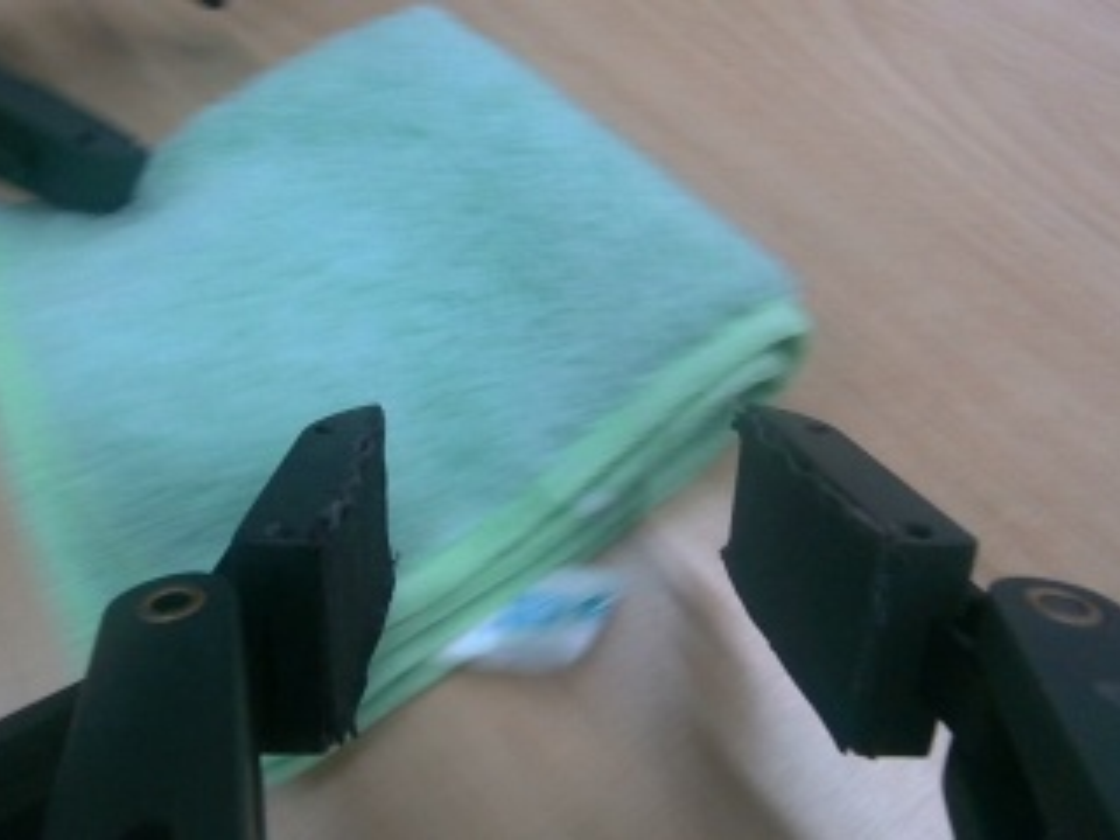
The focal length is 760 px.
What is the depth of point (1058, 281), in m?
0.15
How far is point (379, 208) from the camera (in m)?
0.16
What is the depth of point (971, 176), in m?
0.17
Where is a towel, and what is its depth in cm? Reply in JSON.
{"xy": [369, 299], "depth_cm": 14.5}
